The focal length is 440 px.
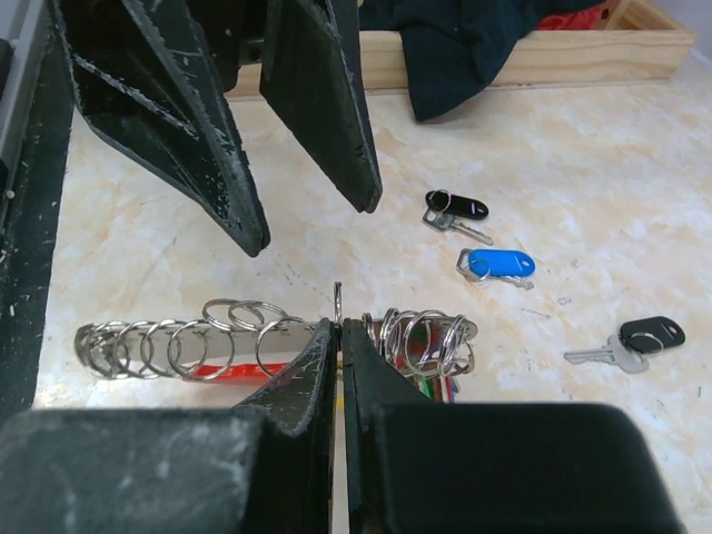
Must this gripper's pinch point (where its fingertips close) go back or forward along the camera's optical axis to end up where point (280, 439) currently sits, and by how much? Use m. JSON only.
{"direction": "back", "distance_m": 0.111}

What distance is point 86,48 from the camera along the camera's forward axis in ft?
0.426

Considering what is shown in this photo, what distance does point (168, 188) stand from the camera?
30.8cm

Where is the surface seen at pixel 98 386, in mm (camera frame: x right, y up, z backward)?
(-131, -59, -220)

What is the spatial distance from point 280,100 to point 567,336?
0.221 metres

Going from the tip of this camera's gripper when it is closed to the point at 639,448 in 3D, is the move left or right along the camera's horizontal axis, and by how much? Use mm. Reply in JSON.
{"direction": "right", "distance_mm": 25}

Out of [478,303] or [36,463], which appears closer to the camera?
[36,463]

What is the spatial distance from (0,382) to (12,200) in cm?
13.9

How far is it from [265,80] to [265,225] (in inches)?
3.12

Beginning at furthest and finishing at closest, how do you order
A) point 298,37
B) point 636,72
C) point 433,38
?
point 636,72 > point 433,38 > point 298,37

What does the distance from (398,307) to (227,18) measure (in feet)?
0.583

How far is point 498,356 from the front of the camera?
0.846 ft

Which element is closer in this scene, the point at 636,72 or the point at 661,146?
the point at 661,146

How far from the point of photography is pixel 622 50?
446 millimetres

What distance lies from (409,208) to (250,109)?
16.7 centimetres

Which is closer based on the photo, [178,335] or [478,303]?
[178,335]

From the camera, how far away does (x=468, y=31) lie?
357 millimetres

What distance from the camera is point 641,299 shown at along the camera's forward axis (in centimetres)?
29.9

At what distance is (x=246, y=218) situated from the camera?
0.406 feet

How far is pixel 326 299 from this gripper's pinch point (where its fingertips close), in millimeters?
119

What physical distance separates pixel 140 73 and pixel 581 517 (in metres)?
0.152

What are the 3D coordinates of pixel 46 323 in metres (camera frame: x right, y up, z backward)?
(-0.170, -0.029, -0.237)

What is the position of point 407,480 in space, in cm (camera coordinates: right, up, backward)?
(0.4, -1.5, -3.1)

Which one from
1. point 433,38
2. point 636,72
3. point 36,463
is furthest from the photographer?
point 636,72

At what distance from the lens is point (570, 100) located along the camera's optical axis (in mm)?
450

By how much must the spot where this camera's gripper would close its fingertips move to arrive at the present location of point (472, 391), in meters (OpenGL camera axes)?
(0.069, -0.047, -0.094)

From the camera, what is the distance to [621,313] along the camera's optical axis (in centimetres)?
28.9
